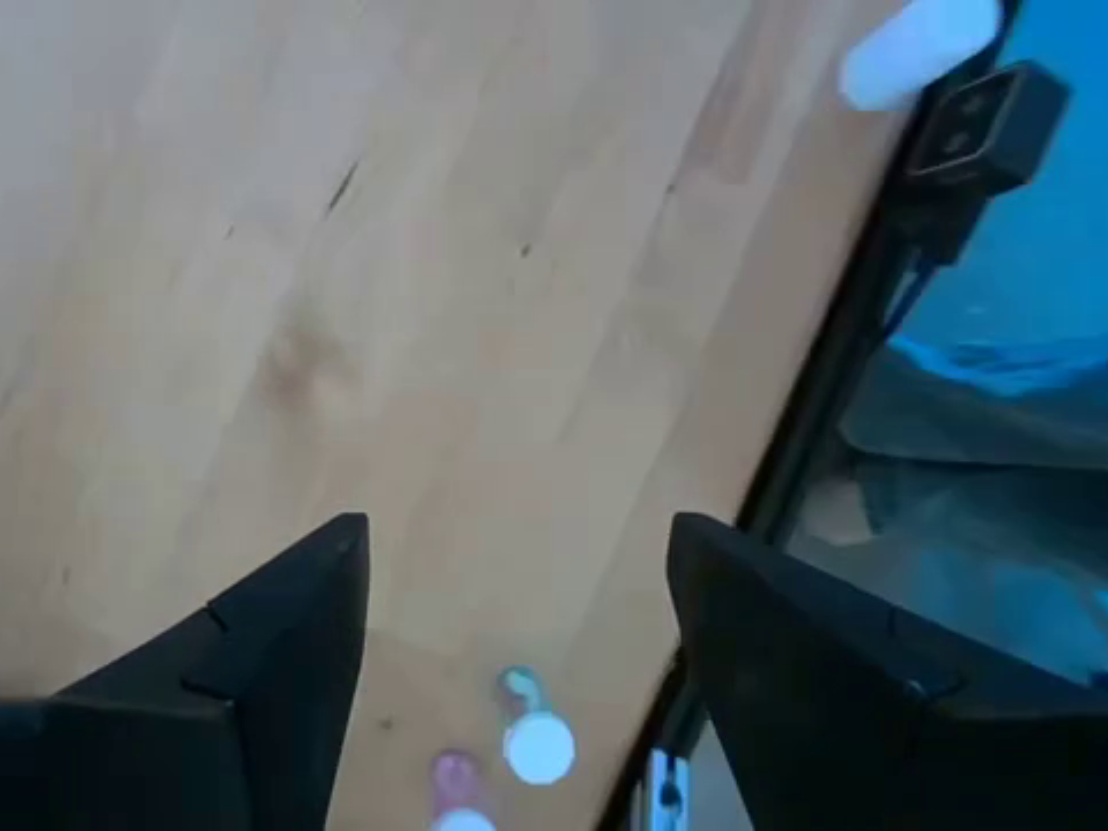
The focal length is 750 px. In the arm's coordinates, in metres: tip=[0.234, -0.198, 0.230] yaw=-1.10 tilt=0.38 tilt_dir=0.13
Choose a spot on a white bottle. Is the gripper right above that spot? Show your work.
White bottle: at (936, 33)
Going straight down, the gripper lands at: (403, 470)
Error right in the picture ≈ 0.213 m
Error up in the picture ≈ 0.180 m
Picture right, in the arm's axes = (cos(yaw), sin(yaw)) = (cos(-1.10), sin(-1.10)) = (0.454, -0.891)
Picture up, in the arm's axes = (-sin(yaw), cos(yaw)) = (0.891, 0.454)
Move = error right · picture right + error up · picture up = 0.213 · (0.454, -0.891) + 0.180 · (0.891, 0.454) = (0.257, -0.108) m
Target = tip + move = (0.234, -0.198) + (0.257, -0.108) = (0.491, -0.306) m
Length of the move = √(0.257² + (-0.108)²) = 0.279 m
Lined up (within 0.02 m)? 0.279 ≥ 0.02, so no
